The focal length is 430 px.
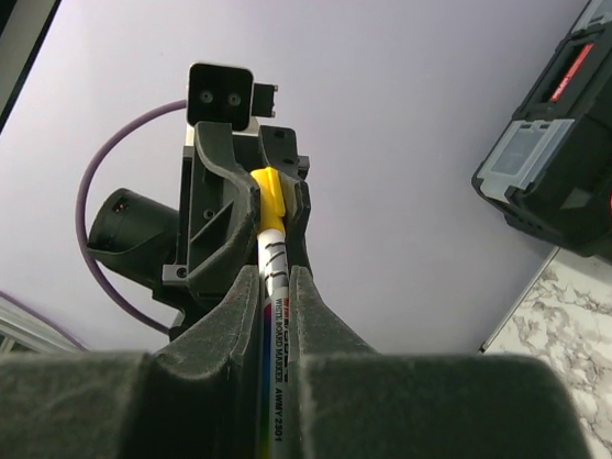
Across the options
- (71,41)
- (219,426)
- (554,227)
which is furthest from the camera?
(71,41)

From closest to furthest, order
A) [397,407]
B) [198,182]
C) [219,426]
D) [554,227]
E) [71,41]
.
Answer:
[397,407] < [219,426] < [198,182] < [554,227] < [71,41]

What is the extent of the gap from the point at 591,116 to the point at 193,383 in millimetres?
618

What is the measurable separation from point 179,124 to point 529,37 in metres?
0.59

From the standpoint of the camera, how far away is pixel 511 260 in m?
0.80

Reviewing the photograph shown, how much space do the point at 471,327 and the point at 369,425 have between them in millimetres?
872

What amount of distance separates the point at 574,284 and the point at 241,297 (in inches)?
28.35

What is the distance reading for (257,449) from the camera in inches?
2.94

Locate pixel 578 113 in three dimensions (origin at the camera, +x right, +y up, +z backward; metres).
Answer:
(0.339, 0.145, -0.534)

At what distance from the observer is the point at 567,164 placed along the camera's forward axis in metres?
0.53

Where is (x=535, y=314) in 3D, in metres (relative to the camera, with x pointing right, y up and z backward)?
(0.381, -0.141, -0.722)

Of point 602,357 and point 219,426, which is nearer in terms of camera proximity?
point 219,426

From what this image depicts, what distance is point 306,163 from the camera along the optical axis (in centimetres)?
27.3

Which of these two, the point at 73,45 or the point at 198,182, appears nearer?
the point at 198,182

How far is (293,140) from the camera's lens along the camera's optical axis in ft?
0.86

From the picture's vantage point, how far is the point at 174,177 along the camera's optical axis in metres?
0.72

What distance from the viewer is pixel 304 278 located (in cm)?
12.8

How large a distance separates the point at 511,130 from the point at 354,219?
28.6cm

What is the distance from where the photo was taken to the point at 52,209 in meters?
0.73

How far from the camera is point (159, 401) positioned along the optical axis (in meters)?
0.03

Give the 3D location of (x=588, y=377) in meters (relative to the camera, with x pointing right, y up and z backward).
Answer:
(0.377, -0.197, -0.581)

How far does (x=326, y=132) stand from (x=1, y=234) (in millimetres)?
590
